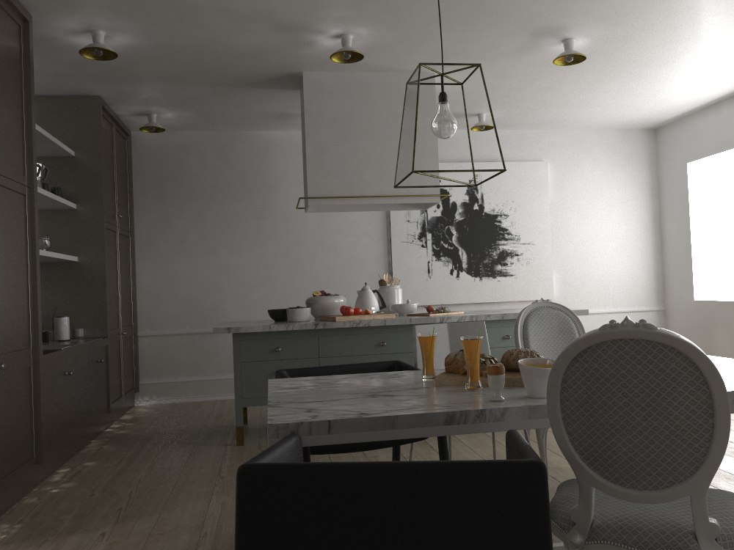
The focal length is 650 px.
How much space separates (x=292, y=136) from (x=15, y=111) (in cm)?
298

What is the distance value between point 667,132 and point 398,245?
2821mm

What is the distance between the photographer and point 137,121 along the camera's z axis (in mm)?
5359

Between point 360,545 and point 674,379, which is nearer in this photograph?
point 360,545

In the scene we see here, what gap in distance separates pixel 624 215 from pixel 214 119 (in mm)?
3951

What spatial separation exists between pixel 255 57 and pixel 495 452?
2.72 metres

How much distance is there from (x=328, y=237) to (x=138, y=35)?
2.66 meters

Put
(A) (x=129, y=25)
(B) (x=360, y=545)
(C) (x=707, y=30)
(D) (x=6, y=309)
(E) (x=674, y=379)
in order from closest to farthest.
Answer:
(B) (x=360, y=545)
(E) (x=674, y=379)
(D) (x=6, y=309)
(A) (x=129, y=25)
(C) (x=707, y=30)

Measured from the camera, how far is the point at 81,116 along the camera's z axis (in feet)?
15.1

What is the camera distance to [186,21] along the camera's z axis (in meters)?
3.46

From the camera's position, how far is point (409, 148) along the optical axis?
2.10m

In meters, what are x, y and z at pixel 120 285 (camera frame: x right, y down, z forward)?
(-1.95, 0.08, 5.15)

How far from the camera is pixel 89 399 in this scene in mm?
4128

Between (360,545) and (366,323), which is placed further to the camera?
(366,323)

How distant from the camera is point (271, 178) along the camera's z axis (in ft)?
19.2

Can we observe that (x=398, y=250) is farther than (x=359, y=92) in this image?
Yes

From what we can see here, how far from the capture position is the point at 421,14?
3.49m

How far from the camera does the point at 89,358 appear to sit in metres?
4.17

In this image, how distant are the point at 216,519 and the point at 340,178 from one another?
2395mm

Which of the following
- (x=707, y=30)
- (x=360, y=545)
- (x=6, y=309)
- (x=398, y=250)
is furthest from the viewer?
(x=398, y=250)

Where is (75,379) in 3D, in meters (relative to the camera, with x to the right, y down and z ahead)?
(-1.72, 0.62, 3.85)

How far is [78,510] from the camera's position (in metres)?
2.84

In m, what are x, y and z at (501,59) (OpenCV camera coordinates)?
(0.88, -1.41, 4.23)
